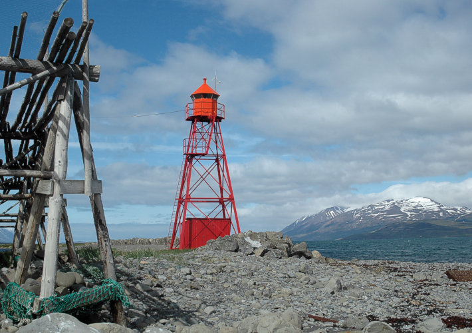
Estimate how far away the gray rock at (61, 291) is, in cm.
1040.6
